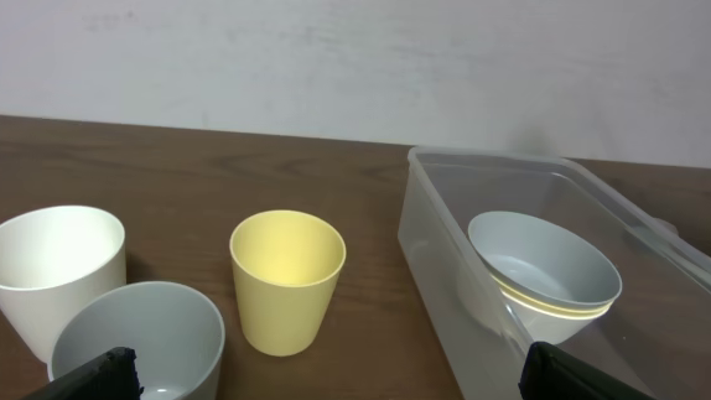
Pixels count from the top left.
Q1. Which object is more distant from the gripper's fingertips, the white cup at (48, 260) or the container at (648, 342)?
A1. container

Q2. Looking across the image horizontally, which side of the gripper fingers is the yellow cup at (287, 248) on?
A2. left

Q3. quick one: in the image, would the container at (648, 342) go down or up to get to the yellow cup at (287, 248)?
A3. up

